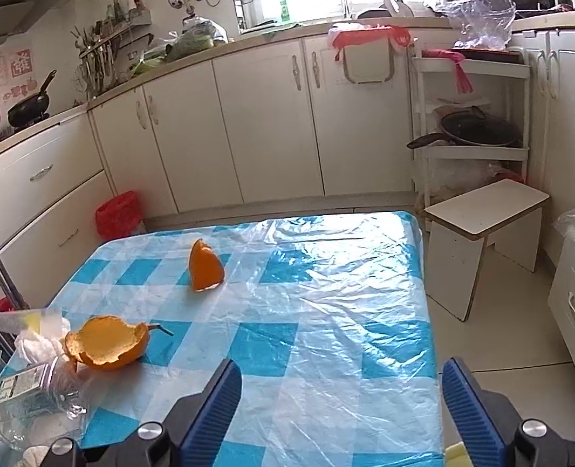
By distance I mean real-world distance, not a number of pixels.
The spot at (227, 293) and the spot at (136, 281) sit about 15.2 centimetres from each other.
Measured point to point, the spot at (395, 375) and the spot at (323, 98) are 113.5 centimetres apart.
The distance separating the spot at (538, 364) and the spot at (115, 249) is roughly 88.8 centimetres.
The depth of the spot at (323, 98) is 116.1 centimetres.
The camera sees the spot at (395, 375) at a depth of 19.9 centimetres.
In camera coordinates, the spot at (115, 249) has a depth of 49.1 centimetres.
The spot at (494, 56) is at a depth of 72.1 centimetres.
